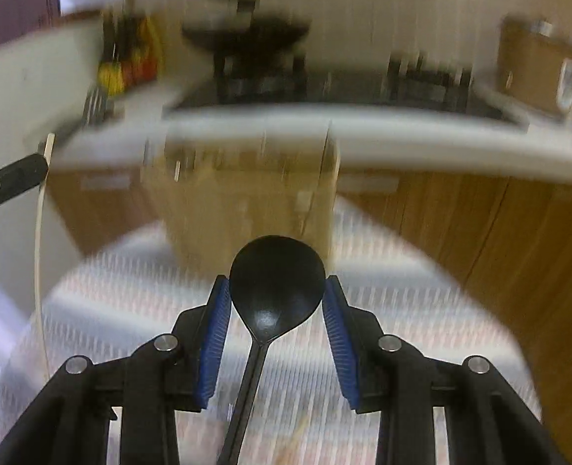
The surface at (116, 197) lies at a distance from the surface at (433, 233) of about six hundred thirty-nine millimetres.
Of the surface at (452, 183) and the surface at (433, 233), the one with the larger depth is the surface at (433, 233).
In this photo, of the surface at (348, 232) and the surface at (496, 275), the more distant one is the surface at (496, 275).
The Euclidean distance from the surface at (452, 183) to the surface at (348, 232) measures two hundred twenty-five millimetres.
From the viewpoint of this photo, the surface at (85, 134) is four hundred ninety-one millimetres away.
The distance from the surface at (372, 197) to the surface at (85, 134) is five hundred sixty-two millimetres.
